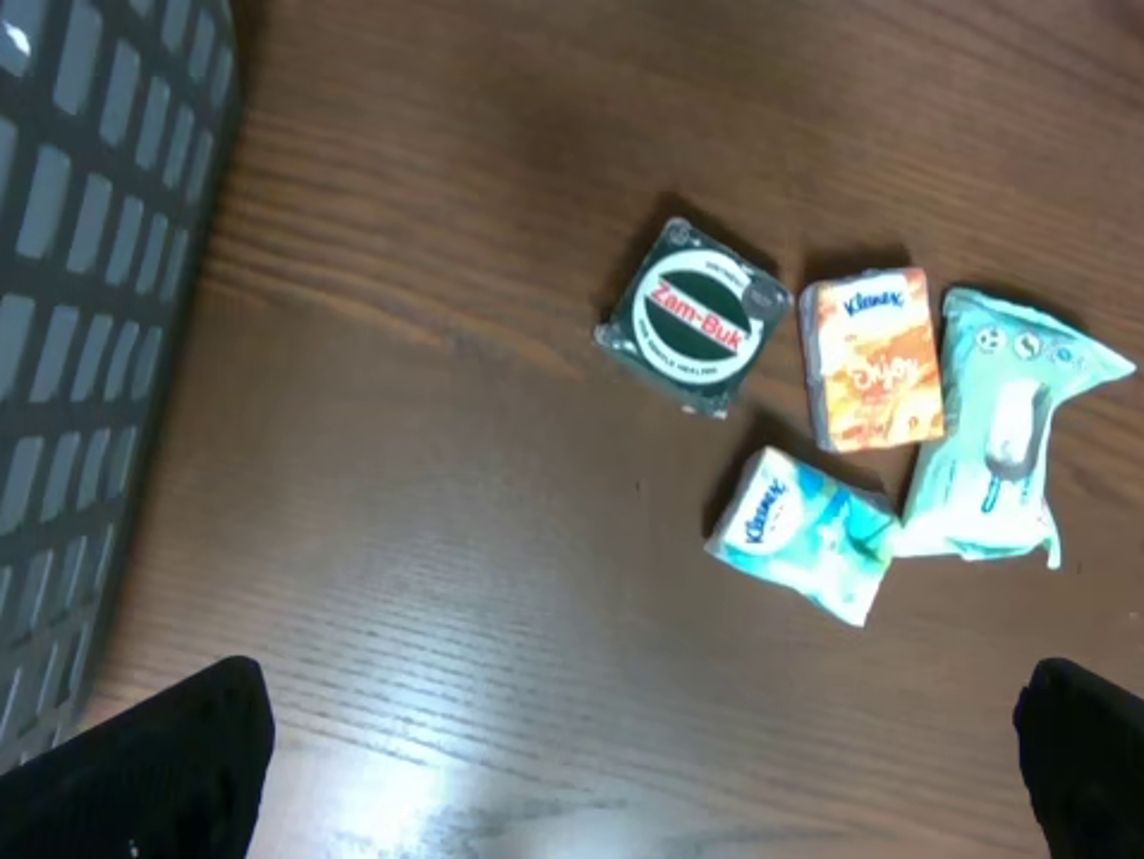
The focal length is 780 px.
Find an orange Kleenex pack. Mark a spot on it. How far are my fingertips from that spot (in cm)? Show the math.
Where the fingertips would meet: pixel (629, 707), depth: about 9.5 cm
Orange Kleenex pack: pixel (867, 331), depth: about 32.8 cm
Ahead = object depth - fingertip depth = 32.8 - 9.5 = 23.3 cm
Right of the fingertips: about 9.8 cm
Down from the fingertips: about -7.6 cm
Straight-line distance = sqrt(ahead^2 + right^2 + down^2) = sqrt(23.3^2 + 9.8^2 + (-7.6)^2) = 26.4 cm
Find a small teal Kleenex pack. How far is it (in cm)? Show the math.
Position in the image: (805, 529)
Edges: (736, 498), (884, 571)
Apparent size = sqrt((884 - 736)^2 + (571 - 498)^2) = 165 px
True size: about 7.2 cm
Distance from the camera = focal length * true size / apparent size = 780 * 7.2 / 165 = 34.0 cm
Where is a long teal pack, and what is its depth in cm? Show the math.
Position in the image: (1023, 360)
Edges: (992, 557), (1043, 314)
Apparent size = sqrt((1043 - 992)^2 + (557 - 314)^2) = 248 px
True size: about 11.0 cm
Distance from the camera = focal length * true size / apparent size = 780 * 11.0 / 248 = 34.6 cm
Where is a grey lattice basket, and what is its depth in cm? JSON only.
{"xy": [53, 104], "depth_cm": 17.8}
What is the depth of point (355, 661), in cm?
33.0
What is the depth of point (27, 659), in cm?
23.7
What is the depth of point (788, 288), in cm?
35.4
